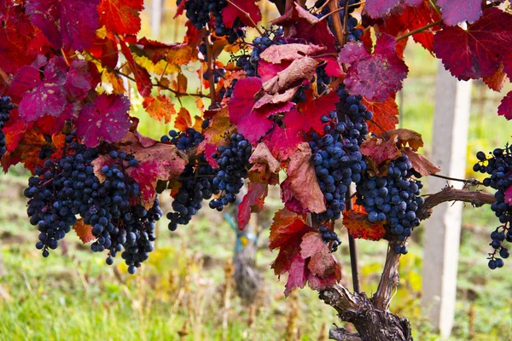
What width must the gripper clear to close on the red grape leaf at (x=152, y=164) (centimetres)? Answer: The breadth of the red grape leaf at (x=152, y=164) is about 7.8 centimetres.
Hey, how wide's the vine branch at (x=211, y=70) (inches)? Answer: The width of the vine branch at (x=211, y=70) is 0.3 inches.
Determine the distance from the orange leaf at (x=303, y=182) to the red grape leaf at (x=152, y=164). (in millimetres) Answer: A string stretched from the orange leaf at (x=303, y=182) to the red grape leaf at (x=152, y=164) would measure 228 millimetres.
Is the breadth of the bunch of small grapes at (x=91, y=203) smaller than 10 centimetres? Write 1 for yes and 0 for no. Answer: 0
